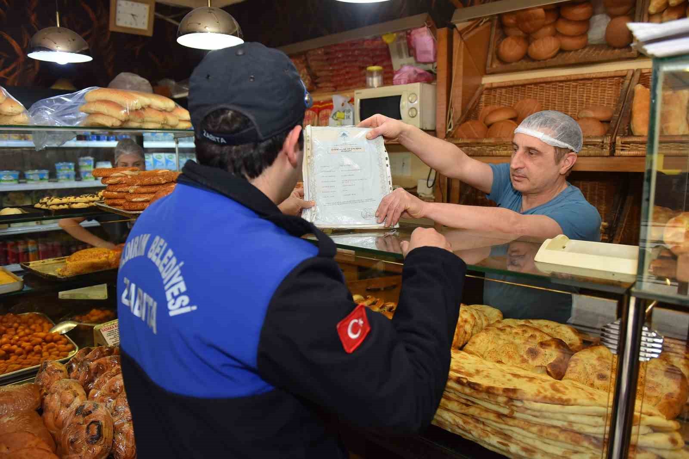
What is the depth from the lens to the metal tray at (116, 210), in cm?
211.3
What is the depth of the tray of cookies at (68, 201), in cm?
229.3
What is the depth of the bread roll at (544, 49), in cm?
310.4
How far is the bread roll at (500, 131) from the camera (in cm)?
299.2
